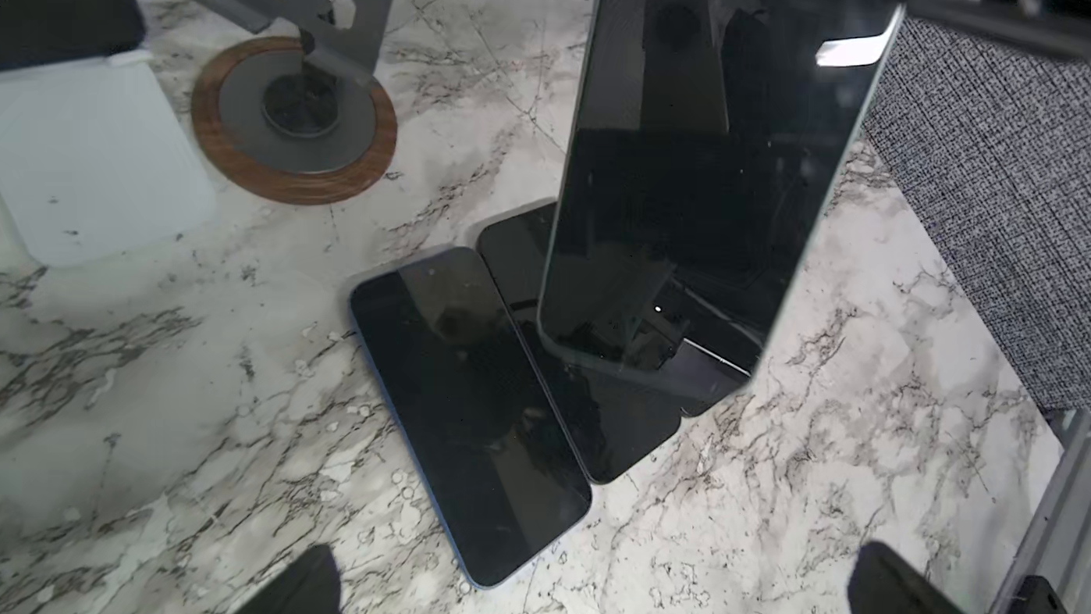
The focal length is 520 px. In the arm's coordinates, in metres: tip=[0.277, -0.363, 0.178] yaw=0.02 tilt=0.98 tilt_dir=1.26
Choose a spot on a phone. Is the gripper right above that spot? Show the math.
Phone: pixel (464, 394)
Going straight down, the gripper lands at: (419, 557)
Offset right in the picture ≈ 0.012 m
Offset up in the picture ≈ 0.067 m
Picture right, in the arm's axes = (cos(yaw), sin(yaw)) = (cos(0.02), sin(0.02)) = (1.000, 0.020)
Picture up, in the arm's axes = (-sin(yaw), cos(yaw)) = (-0.020, 1.000)
Move = offset right × picture right + offset up × picture up = 0.012 × (1.000, 0.020) + 0.067 × (-0.020, 1.000) = (0.011, 0.067) m
New position = tip + move = (0.277, -0.363) + (0.011, 0.067) = (0.288, -0.296) m
Length of the move = √(0.011² + 0.067²) = 0.068 m
Lined up (within 0.02 m)? 0.068 ≥ 0.02, so no
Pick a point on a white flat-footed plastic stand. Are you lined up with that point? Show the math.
White flat-footed plastic stand: pixel (95, 167)
Going straight down, the gripper lands at: (419, 557)
Offset right in the picture ≈ -0.154 m
Offset up in the picture ≈ 0.143 m
Picture right, in the arm's axes = (cos(yaw), sin(yaw)) = (cos(0.02), sin(0.02)) = (1.000, 0.020)
Picture up, in the arm's axes = (-sin(yaw), cos(yaw)) = (-0.020, 1.000)
Move = offset right × picture right + offset up × picture up = -0.154 × (1.000, 0.020) + 0.143 × (-0.020, 1.000) = (-0.157, 0.140) m
New position = tip + move = (0.277, -0.363) + (-0.157, 0.140) = (0.120, -0.223) m
Length of the move = √((-0.157)² + 0.140²) = 0.210 m
Lined up (within 0.02 m)? 0.210 ≥ 0.02, so no
